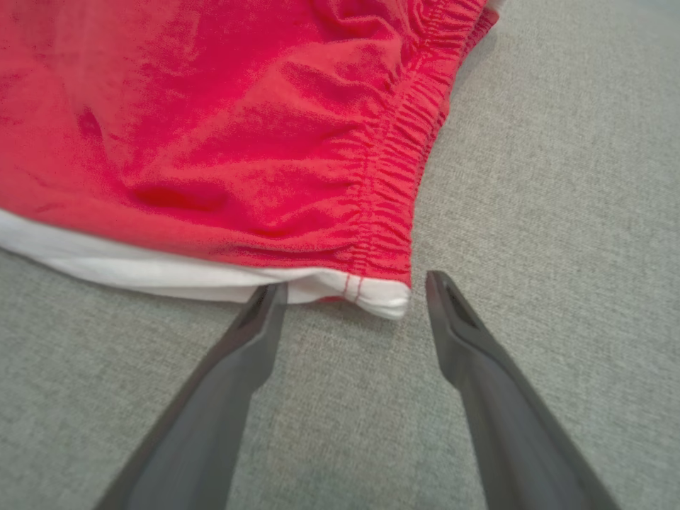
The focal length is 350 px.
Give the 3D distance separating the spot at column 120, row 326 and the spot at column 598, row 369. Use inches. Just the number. 6.5
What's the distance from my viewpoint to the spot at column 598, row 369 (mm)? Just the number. 121
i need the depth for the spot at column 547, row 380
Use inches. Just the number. 4.7
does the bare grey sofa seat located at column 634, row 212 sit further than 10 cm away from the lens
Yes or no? yes
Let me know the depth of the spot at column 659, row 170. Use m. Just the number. 0.164
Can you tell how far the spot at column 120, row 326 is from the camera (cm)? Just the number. 11.7
